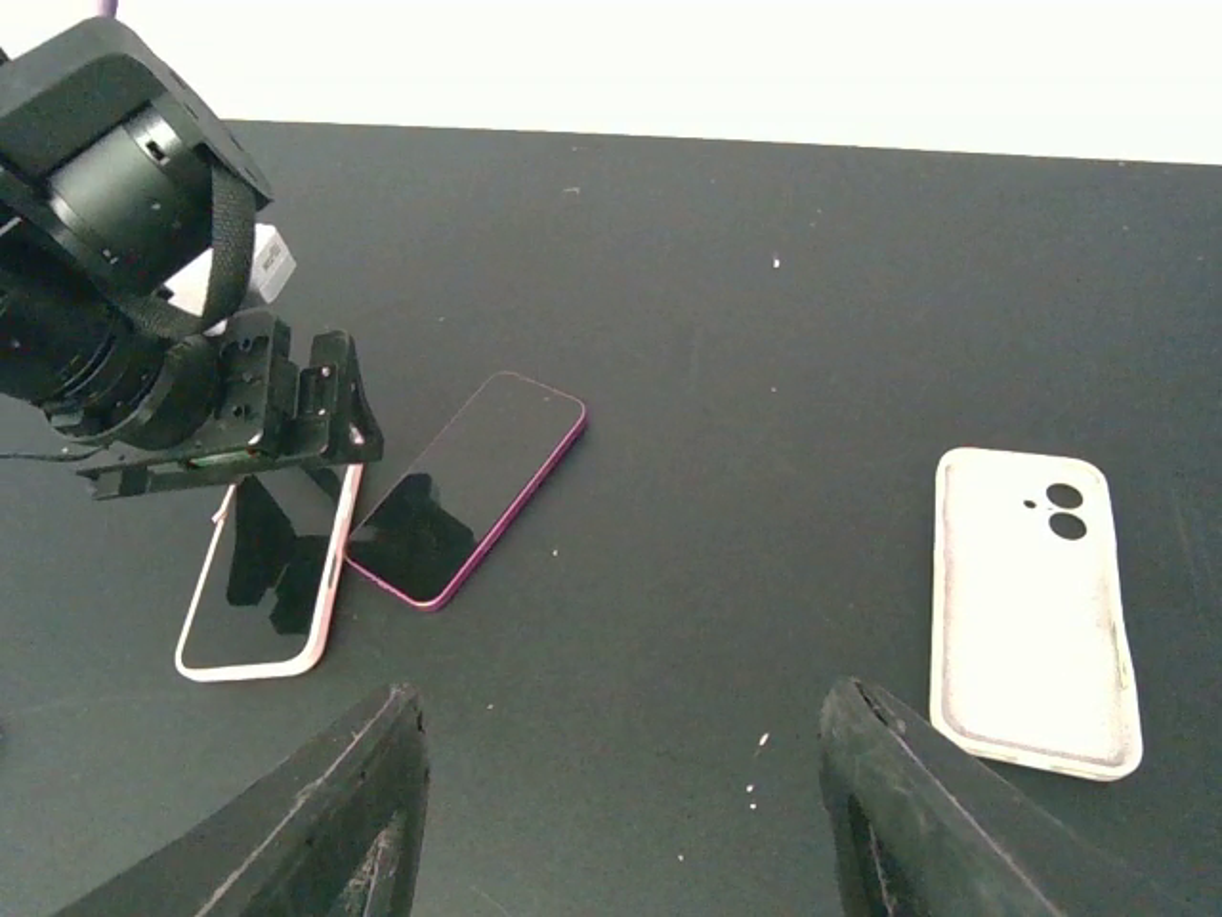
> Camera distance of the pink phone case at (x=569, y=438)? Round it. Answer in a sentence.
The pink phone case at (x=569, y=438) is at a depth of 42 centimetres.
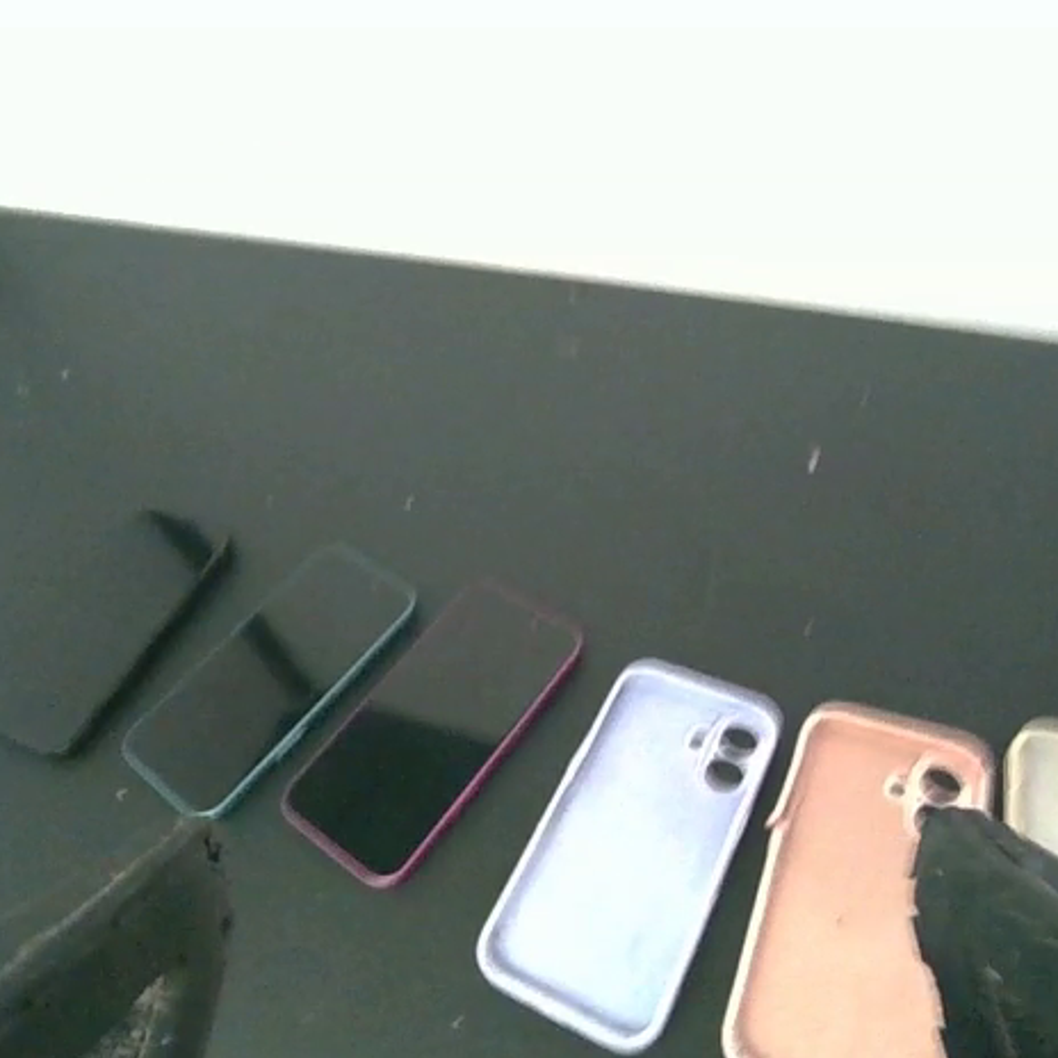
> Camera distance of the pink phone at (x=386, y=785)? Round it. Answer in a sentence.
The pink phone at (x=386, y=785) is at a depth of 39 centimetres.
